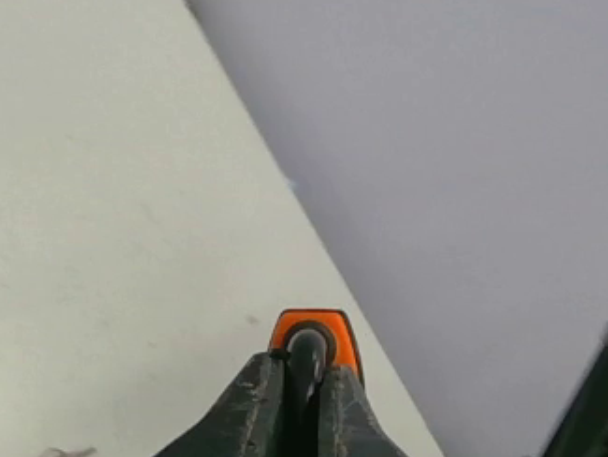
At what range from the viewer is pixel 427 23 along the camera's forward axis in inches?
34.67

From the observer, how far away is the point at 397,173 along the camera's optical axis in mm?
929

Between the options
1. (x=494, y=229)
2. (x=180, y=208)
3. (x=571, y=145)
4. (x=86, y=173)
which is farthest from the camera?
(x=494, y=229)

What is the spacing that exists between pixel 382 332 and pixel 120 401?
0.43 metres

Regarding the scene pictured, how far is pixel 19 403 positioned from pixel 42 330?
62 mm

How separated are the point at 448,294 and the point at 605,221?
0.19 metres

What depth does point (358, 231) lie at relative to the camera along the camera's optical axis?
38.01 inches

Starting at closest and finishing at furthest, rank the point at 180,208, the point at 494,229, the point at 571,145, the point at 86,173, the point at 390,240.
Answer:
1. the point at 86,173
2. the point at 180,208
3. the point at 571,145
4. the point at 494,229
5. the point at 390,240

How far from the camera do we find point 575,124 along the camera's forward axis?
0.83 metres

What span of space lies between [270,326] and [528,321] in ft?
0.97

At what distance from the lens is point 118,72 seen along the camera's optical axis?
811 millimetres

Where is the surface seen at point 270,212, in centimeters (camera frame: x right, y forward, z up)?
(-3.6, 88.8, 1.6)

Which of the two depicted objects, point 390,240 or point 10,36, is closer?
point 10,36

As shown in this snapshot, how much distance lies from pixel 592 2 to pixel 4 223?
1.909ft

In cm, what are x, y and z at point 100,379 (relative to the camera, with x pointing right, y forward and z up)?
(-15.4, 61.5, -11.5)

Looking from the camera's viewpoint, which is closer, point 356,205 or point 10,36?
point 10,36

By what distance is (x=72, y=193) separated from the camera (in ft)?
2.26

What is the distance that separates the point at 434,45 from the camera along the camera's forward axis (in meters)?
0.88

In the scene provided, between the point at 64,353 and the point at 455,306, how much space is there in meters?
0.48

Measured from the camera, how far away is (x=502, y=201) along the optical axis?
87.9 cm

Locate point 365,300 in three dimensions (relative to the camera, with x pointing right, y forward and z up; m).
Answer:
(0.076, 0.979, -0.088)

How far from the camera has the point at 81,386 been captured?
0.60 metres
